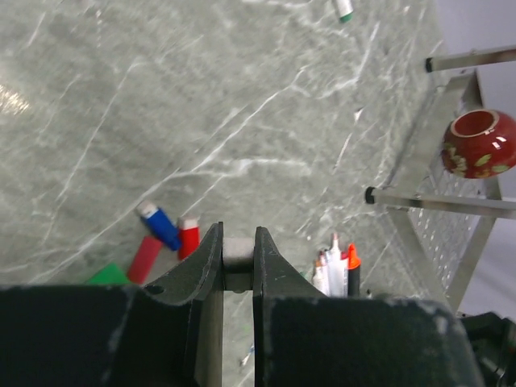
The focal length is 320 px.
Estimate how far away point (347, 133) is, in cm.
36.9
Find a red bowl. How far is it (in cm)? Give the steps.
Position in the image: (479, 141)
Endpoints: (478, 110), (478, 177)
Apparent size = 177 - 110 = 67 px
True size ≈ 10.4 cm
Depth = focal length * true size / apparent size = 320 * 10.4 / 67 = 49.7 cm
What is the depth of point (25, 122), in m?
0.162
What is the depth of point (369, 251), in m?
0.437
